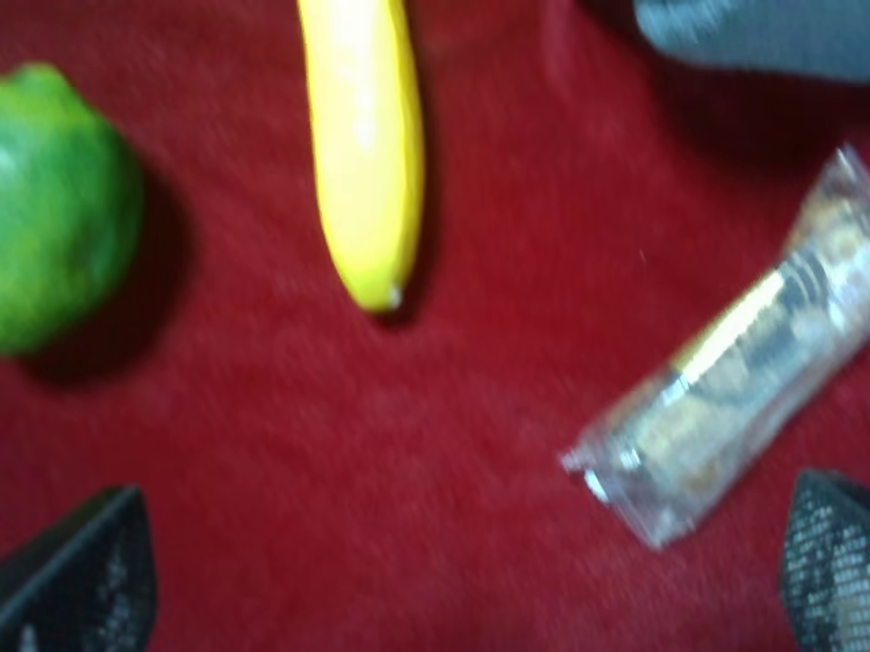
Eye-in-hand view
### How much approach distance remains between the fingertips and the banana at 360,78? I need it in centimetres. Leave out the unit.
16

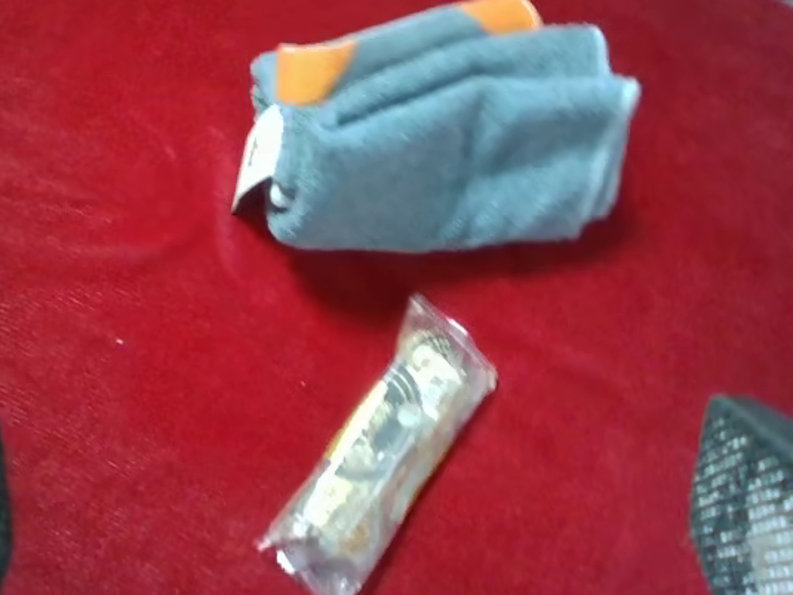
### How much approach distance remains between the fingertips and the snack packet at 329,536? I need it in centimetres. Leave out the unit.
22

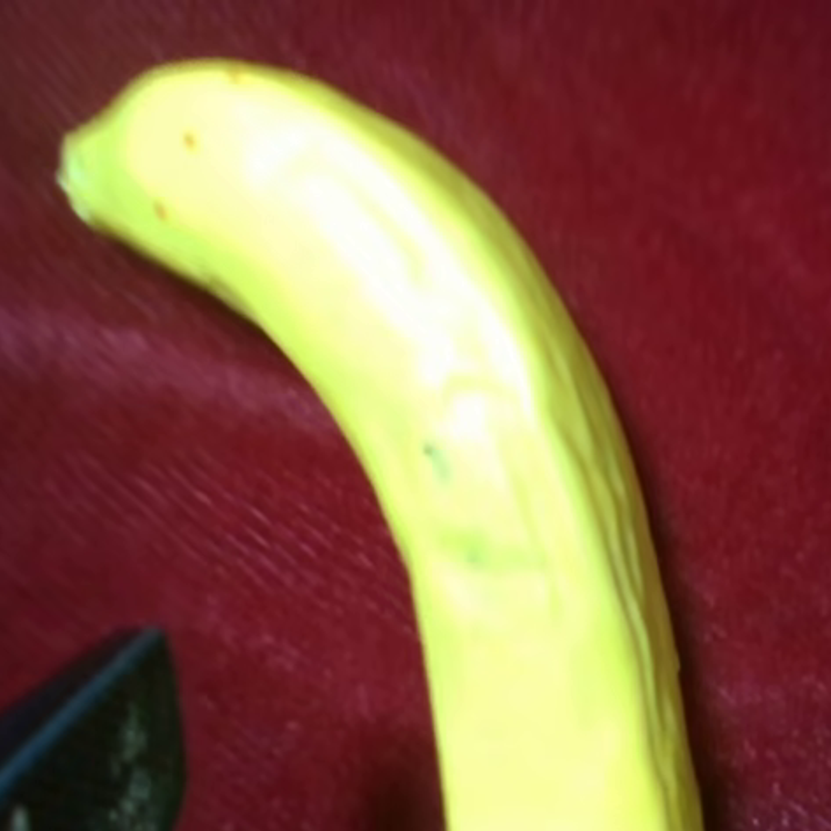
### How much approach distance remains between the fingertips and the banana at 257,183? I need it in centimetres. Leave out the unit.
5

